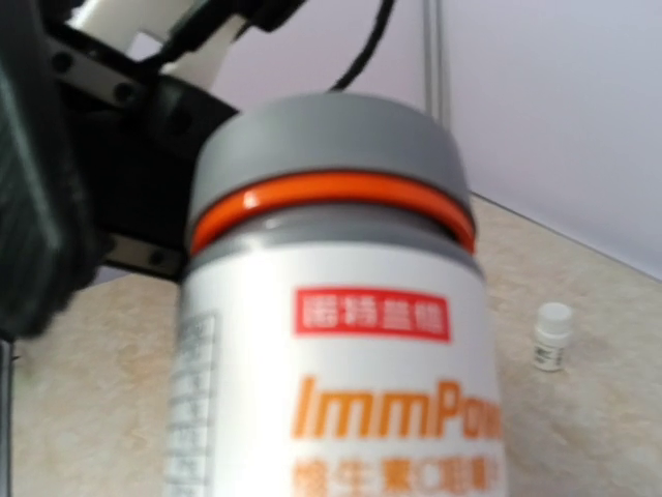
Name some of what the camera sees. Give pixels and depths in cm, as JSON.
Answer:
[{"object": "tiny white vial", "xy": [551, 334], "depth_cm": 44.7}, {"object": "bottle", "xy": [336, 362], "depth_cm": 5.8}]

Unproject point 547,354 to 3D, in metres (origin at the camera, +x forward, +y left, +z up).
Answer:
(0.456, -0.203, -0.096)

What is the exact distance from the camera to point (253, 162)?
2.92 inches

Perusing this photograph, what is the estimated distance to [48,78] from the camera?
0.077 m

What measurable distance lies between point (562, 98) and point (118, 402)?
2.180ft

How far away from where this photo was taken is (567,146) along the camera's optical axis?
692mm

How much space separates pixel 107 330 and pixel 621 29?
715 mm

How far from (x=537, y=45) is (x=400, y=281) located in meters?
0.744

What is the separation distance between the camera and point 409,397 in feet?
0.188

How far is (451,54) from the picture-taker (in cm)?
85.2

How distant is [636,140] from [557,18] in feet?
0.644

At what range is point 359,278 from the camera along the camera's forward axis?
0.062 m

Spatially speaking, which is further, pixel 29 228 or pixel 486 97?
pixel 486 97

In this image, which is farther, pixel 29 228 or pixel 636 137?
pixel 636 137

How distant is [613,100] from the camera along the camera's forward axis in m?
0.602

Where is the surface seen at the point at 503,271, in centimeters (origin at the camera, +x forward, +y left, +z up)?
(62.9, -21.8, -2.8)

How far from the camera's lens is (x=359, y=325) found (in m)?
0.060

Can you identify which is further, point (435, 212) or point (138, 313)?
point (138, 313)
